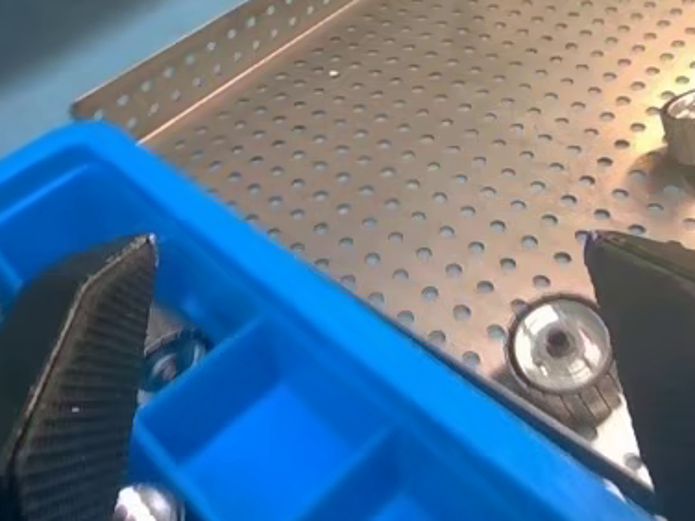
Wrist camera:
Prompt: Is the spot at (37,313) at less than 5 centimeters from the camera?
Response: no

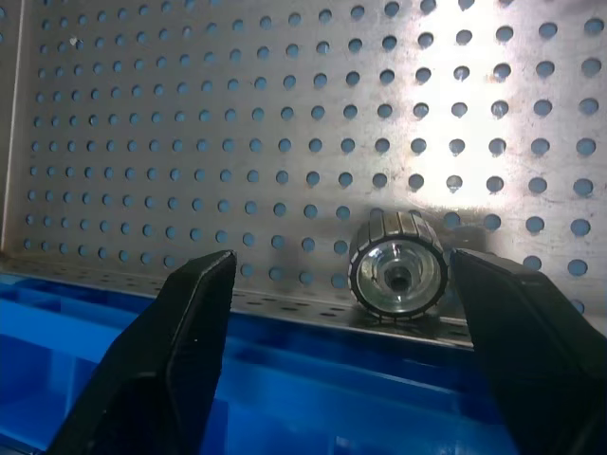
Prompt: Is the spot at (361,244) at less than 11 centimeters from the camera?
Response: no

